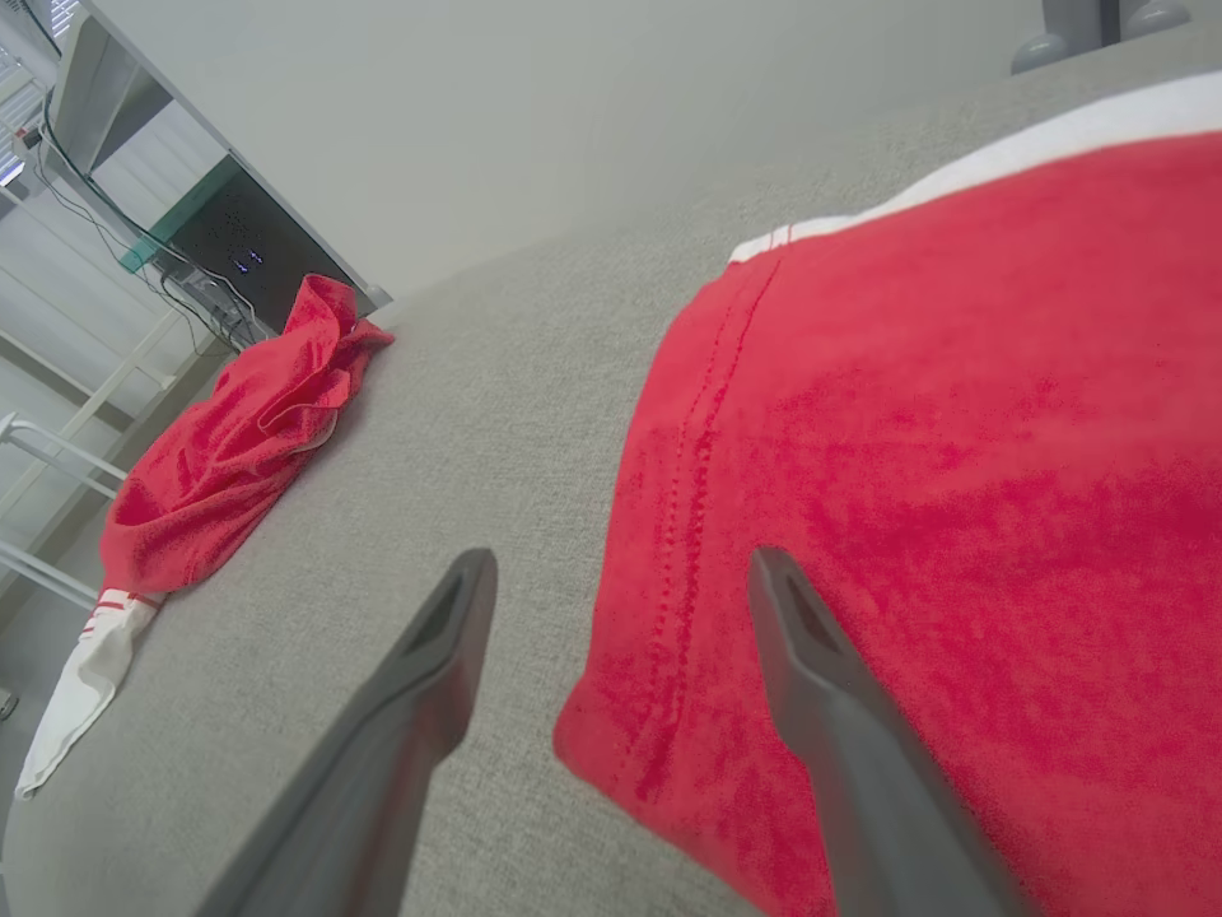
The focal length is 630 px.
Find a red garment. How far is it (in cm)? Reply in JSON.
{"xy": [219, 466], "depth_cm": 31.9}
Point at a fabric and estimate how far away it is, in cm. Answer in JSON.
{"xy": [467, 460], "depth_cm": 24.4}
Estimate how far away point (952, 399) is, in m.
0.093
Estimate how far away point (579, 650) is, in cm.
15.6
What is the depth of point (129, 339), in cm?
229.2
